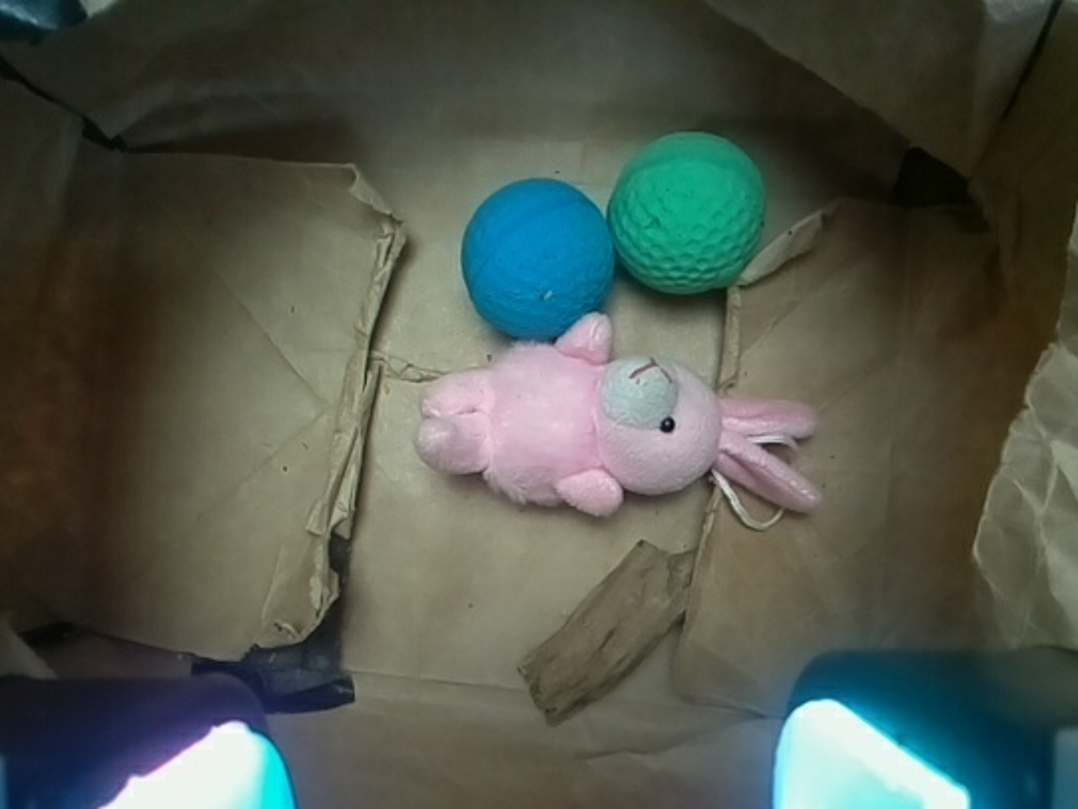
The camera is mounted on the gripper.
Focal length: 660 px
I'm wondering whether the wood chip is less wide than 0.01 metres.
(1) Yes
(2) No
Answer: 2
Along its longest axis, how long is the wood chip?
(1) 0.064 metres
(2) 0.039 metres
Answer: 1
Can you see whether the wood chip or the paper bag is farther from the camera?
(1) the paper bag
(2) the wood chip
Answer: 2
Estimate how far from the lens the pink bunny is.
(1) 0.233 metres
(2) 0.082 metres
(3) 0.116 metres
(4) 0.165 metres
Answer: 4
